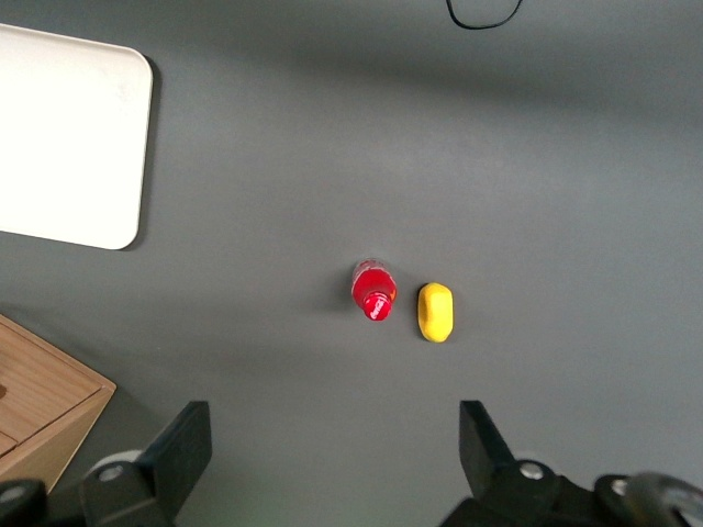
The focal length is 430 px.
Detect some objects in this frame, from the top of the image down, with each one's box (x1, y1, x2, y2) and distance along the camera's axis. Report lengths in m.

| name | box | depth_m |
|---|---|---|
| white tray | [0, 24, 153, 249] | 0.561 |
| red bottle | [352, 259, 397, 322] | 0.433 |
| yellow object | [417, 282, 454, 343] | 0.562 |
| wooden box | [0, 316, 115, 490] | 0.517 |

